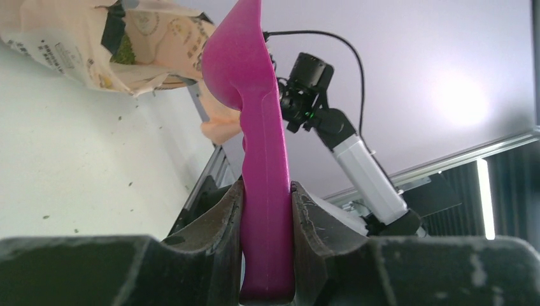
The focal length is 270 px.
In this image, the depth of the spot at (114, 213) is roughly 30 cm.
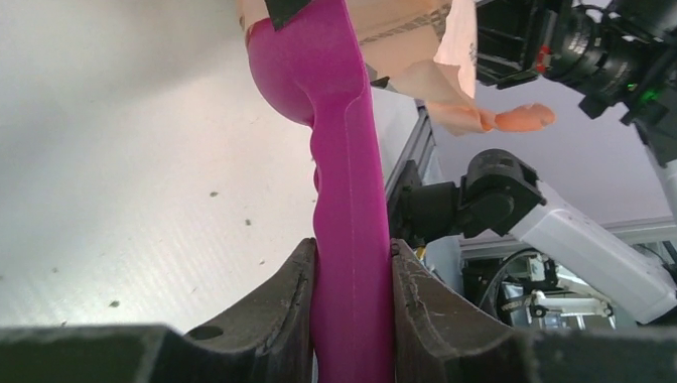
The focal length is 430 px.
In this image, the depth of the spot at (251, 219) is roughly 25 cm.
